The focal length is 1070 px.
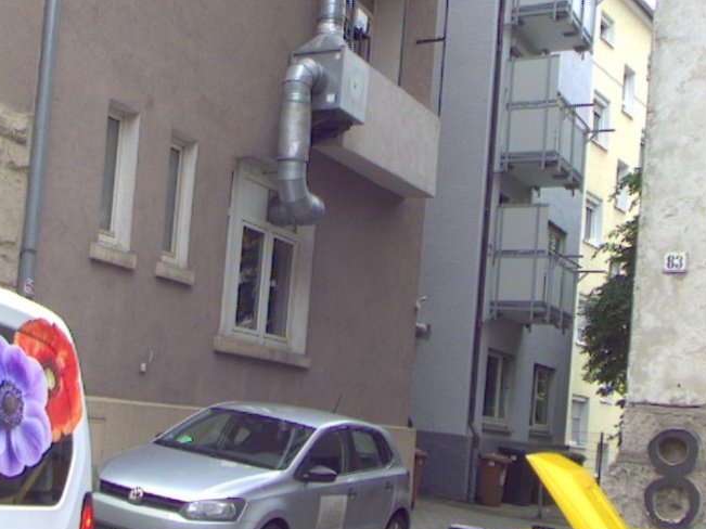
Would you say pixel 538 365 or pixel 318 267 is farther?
pixel 538 365

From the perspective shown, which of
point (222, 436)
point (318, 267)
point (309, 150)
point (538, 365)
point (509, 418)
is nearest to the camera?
point (222, 436)

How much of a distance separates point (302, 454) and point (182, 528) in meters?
2.75

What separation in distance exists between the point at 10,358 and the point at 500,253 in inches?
709

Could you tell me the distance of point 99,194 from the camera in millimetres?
9535

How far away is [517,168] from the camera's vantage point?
21.4 meters

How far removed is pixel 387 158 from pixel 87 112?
18.0 ft

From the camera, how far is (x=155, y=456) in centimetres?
861

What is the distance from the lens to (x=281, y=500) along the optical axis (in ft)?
27.5

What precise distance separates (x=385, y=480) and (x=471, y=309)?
1016 centimetres

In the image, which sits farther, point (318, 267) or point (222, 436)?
point (318, 267)

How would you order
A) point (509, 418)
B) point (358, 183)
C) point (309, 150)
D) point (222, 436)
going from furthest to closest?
point (509, 418) → point (358, 183) → point (309, 150) → point (222, 436)

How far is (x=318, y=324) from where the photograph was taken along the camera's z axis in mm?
13446

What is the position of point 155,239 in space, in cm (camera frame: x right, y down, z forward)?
(-193, -24, 1032)

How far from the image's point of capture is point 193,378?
36.0 ft

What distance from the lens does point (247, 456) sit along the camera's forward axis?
10.1 metres

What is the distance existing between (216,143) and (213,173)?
32 cm

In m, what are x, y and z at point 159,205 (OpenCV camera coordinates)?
(-1.90, -0.55, 10.41)

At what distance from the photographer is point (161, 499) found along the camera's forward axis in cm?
791

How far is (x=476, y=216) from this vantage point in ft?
66.6

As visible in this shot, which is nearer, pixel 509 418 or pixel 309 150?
pixel 309 150

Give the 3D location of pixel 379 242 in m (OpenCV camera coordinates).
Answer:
(0.32, -0.28, 15.05)

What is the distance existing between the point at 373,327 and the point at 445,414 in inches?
215
